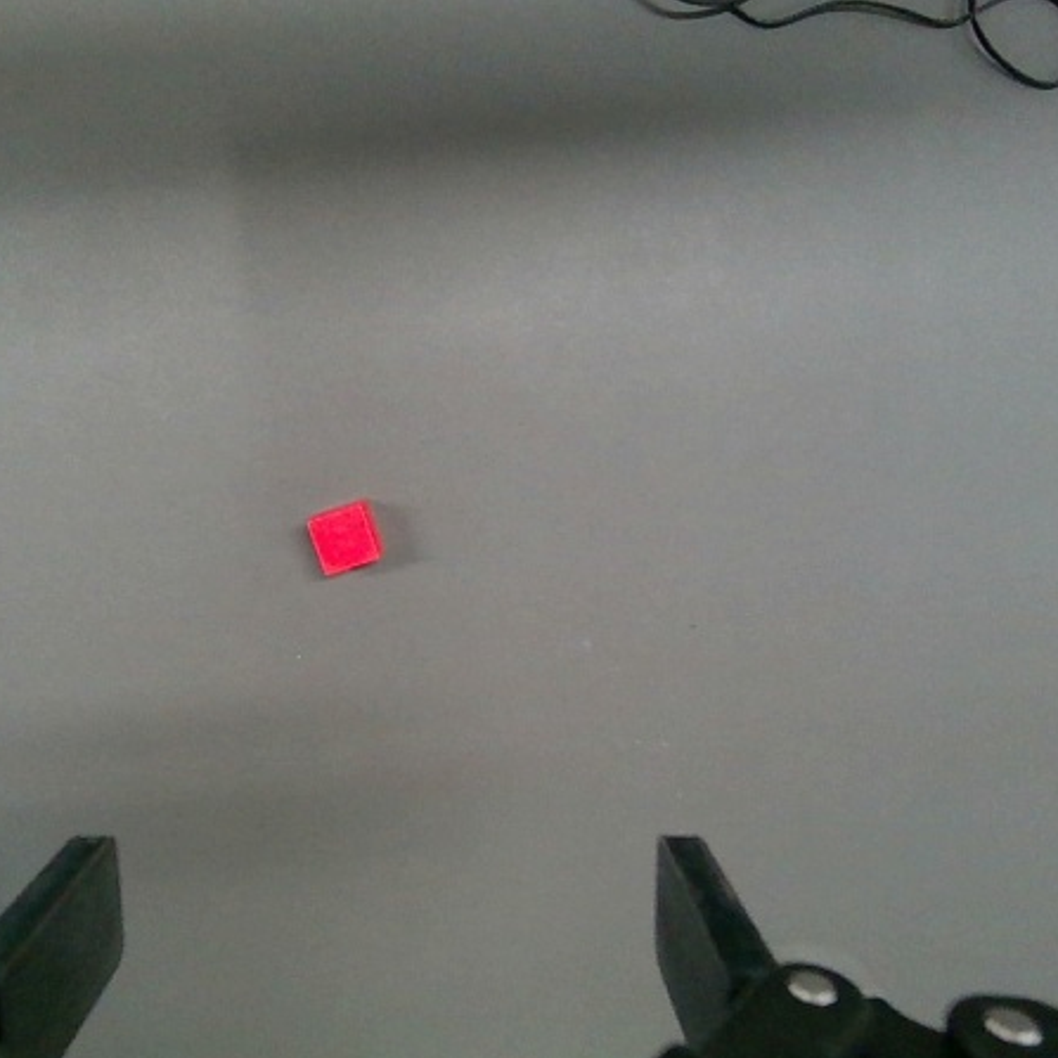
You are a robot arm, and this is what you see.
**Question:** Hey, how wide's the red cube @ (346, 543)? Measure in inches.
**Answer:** 1.6

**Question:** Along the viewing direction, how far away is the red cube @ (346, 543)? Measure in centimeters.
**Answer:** 59.5

